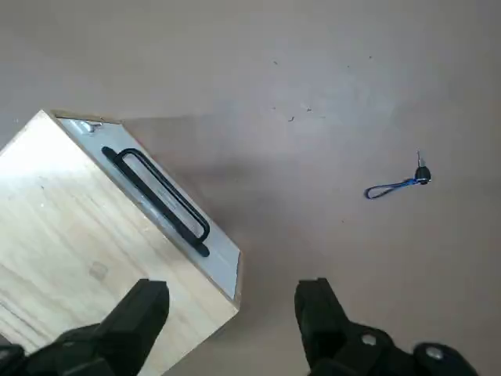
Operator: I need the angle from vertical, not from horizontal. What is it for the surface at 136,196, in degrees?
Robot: approximately 4 degrees
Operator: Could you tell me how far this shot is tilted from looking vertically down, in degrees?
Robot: approximately 9 degrees
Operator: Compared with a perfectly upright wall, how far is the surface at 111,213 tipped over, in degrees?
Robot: approximately 89 degrees
